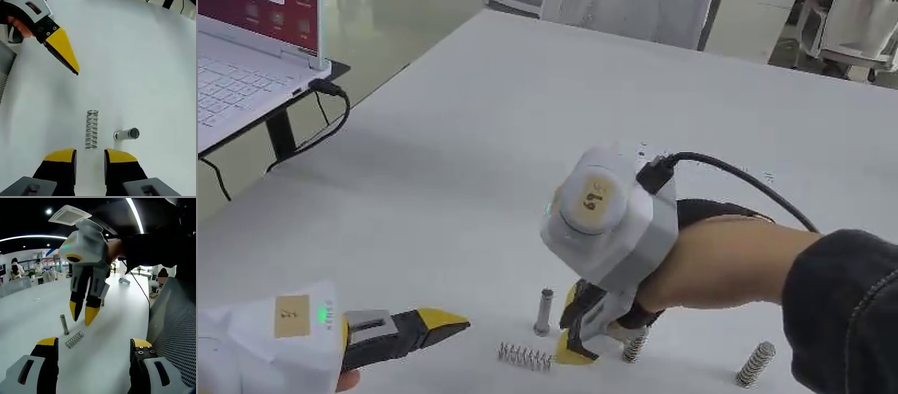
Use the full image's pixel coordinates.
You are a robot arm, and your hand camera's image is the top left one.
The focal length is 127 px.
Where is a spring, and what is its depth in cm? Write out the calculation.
Pixel: (93, 128)
Opposite edges: (91, 149), (92, 110)
Size in the image = √((92 − 91)² + (149 − 110)²) = 39 px
Physical size ≈ 5.5 cm
Distance = focal length × physical size ÷ size in the image = 127 × 5.5 ÷ 39 = 17.9 cm
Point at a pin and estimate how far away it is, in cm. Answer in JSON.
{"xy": [127, 133], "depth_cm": 11.8}
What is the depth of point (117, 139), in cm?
16.1
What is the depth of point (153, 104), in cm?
18.5
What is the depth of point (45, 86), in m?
0.192
